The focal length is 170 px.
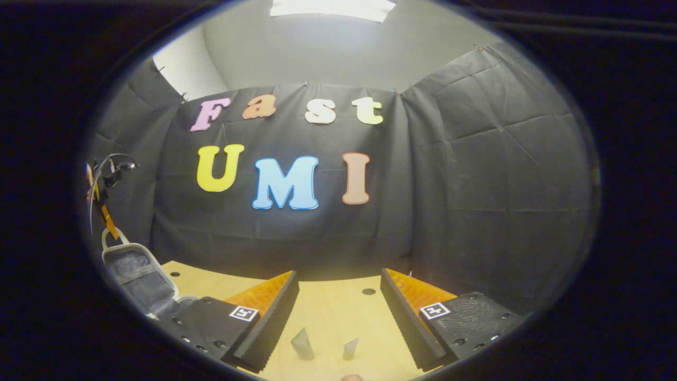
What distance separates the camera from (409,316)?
7.0 centimetres

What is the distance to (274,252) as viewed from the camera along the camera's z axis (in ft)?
2.44

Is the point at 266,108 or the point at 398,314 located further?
the point at 266,108

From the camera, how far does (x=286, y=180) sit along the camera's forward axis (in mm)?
767

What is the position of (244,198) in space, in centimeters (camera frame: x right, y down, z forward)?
(-42.0, -4.4, 72.6)

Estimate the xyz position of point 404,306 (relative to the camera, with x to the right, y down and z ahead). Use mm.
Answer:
(41, 67, 82)

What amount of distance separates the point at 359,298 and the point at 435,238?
0.49 meters

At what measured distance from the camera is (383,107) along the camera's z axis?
85.8 cm

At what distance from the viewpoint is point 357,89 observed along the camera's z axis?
2.756 ft

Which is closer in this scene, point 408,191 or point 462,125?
point 462,125

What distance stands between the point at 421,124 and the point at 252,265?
1218 mm

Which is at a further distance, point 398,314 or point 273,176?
point 273,176

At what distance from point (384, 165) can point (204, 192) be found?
36.72 inches

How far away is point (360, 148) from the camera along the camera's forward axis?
2.752 ft

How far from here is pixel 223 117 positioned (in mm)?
688

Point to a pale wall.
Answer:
(338, 58)

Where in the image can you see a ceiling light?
(333,7)

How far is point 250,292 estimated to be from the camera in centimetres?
9.5

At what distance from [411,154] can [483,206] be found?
1.671ft
